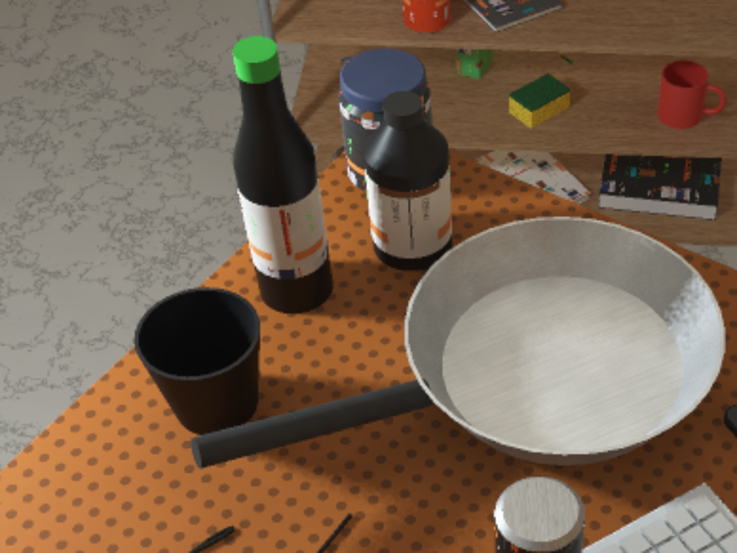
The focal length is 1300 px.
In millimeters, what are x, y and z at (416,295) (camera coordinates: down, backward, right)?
(14, -999, 37)

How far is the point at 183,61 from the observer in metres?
2.758

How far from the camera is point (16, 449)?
2076 millimetres

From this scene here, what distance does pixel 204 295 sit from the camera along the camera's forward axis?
0.971 meters

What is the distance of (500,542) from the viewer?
0.750 meters

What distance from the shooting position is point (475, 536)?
893 millimetres

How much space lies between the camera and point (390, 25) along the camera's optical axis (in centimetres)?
208.7

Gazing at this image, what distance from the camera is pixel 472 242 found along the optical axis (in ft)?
3.402

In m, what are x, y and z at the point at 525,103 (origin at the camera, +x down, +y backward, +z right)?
(-0.288, -2.186, 0.262)

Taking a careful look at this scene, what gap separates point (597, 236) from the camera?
3.420 feet

